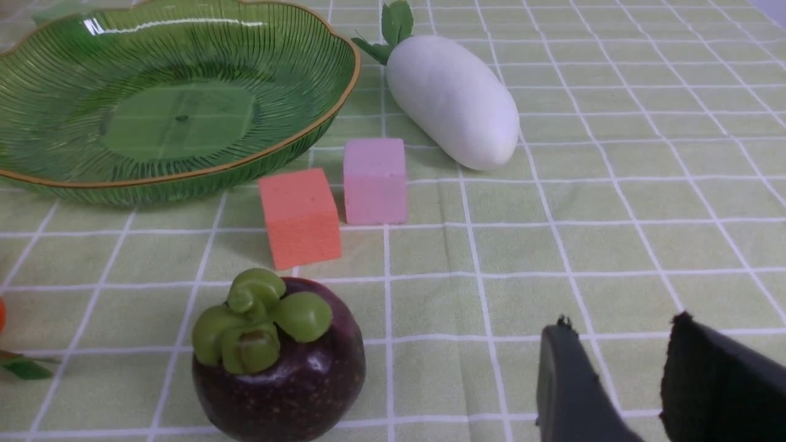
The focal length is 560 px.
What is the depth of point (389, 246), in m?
0.303
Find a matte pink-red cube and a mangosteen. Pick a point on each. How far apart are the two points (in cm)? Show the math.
Matte pink-red cube: at (375, 160), depth ≈ 30.0 cm
Mangosteen: at (279, 353), depth ≈ 19.2 cm
Gap across the image ≈ 8.5 cm
Depth gap = 30.0 − 19.2 = 10.8 cm
Total distance = √(gap across the image² + depth gap²) = √(8.5² + 10.8²) = 13.7 cm
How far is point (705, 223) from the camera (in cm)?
31.9
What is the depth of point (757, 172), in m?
0.353
